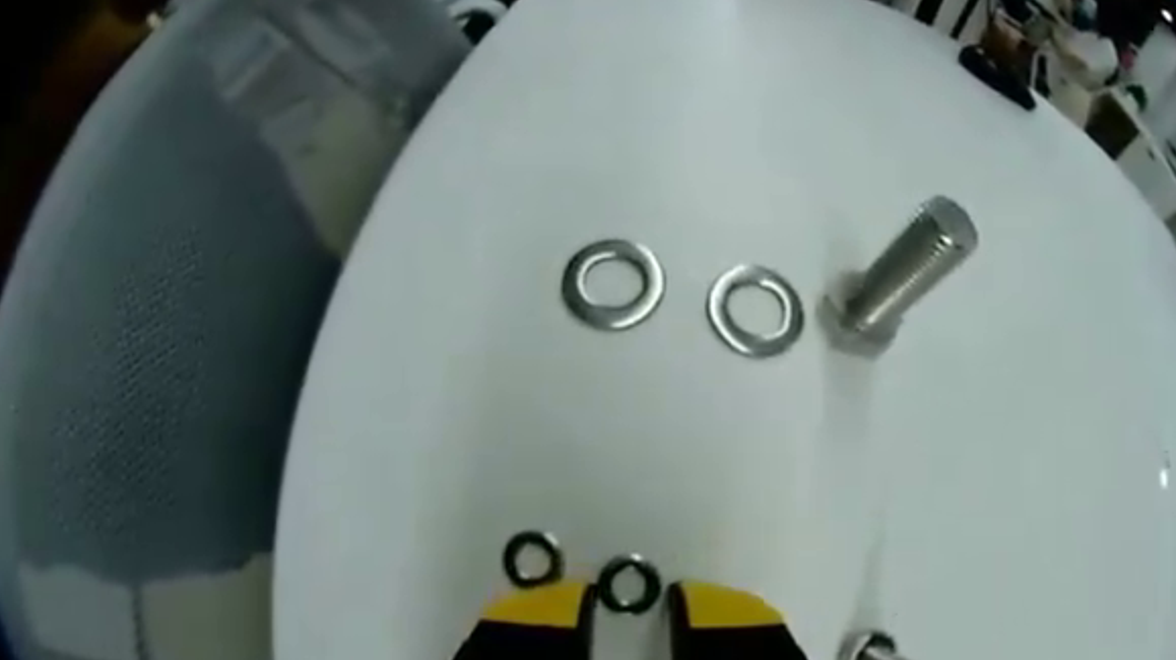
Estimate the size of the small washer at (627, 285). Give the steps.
Actual size ≈ 3.5 cm
Edge pixels: (563, 285), (663, 285)
Apparent size = 663 - 563 = 100 px
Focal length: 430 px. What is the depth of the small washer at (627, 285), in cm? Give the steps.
Distance = focal length × actual size / apparent size = 430 × 3.5 / 100 = 15.1 cm
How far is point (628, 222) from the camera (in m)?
0.154
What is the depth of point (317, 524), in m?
0.125
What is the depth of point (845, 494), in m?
0.124
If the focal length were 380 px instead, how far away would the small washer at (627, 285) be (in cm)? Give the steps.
Distance = focal length × actual size / apparent size = 380 × 3.5 / 100 = 13.3 cm
